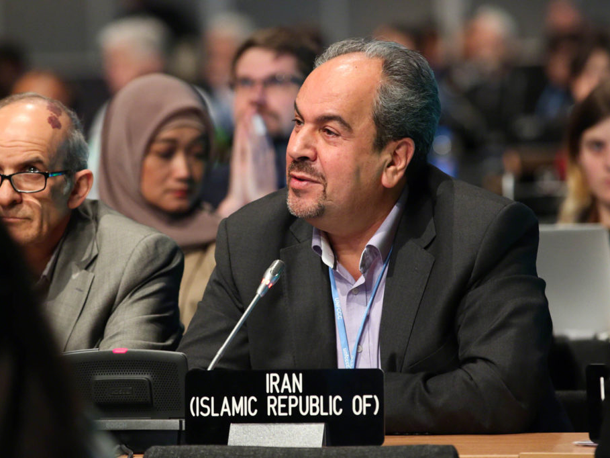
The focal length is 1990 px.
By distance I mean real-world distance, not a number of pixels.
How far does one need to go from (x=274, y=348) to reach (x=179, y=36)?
1615 centimetres

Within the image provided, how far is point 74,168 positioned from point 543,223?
22.0ft

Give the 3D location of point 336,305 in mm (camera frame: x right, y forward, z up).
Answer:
(81, 5078, -196)

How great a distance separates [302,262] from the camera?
5.13 meters

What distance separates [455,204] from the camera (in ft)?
16.5

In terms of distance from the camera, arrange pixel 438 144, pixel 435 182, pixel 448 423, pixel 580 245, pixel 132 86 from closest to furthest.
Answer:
pixel 448 423 < pixel 435 182 < pixel 580 245 < pixel 132 86 < pixel 438 144

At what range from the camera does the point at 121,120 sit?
7977mm

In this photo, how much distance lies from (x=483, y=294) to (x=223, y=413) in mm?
1201

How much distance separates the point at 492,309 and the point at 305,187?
0.65 metres

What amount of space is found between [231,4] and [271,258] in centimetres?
1758

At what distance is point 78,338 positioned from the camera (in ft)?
17.4

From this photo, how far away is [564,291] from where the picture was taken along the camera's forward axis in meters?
6.71

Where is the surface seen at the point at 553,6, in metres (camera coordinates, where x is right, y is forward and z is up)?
(2.67, 21.33, 2.39)

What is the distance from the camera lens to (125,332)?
17.3 feet

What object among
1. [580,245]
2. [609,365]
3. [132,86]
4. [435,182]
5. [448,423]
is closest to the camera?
[609,365]

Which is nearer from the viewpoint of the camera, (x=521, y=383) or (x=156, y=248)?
(x=521, y=383)

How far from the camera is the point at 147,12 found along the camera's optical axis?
20.8m

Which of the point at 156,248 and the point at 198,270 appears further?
the point at 198,270

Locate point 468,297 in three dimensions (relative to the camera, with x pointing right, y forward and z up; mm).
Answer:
(392, 4773, -164)

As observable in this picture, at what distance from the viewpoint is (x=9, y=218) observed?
5.49 metres

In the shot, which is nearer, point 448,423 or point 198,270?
point 448,423

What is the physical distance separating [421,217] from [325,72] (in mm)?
448

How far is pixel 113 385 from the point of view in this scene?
12.7 feet
